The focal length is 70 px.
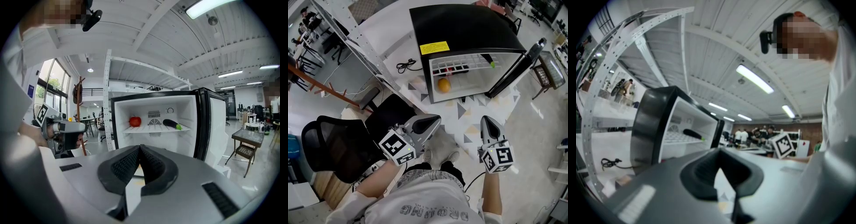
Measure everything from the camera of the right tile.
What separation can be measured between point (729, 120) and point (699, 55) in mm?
4303

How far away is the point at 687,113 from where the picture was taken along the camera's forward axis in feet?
1.635

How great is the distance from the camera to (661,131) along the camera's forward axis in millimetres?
153

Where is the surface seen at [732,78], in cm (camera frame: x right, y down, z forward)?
(55.7, -115.4, 223.6)

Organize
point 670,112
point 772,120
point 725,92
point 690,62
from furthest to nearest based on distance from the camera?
point 772,120 > point 725,92 > point 690,62 > point 670,112

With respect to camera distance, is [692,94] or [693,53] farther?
[692,94]

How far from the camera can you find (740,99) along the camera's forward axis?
3277 mm

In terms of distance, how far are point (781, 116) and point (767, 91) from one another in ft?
9.039

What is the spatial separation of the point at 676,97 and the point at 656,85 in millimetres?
749

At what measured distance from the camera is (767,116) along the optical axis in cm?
373.8

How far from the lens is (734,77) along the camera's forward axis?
2.161 m

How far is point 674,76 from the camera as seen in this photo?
1168 mm

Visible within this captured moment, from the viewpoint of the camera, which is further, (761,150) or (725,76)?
(725,76)

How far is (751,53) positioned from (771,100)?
2249 millimetres

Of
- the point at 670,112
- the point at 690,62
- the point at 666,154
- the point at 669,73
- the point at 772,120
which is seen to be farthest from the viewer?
the point at 772,120

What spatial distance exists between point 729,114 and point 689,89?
3084 millimetres

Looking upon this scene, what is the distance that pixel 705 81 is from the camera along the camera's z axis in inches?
110.73

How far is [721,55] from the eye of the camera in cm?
150.9

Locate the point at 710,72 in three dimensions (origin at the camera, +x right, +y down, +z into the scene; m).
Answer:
(-0.208, -1.383, 2.238)

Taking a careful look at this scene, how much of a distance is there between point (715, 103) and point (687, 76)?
8.251 feet

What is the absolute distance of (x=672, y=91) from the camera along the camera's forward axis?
0.546 ft

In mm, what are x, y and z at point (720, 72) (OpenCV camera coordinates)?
(135, -1319, 2099)

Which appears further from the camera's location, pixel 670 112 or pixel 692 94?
pixel 692 94
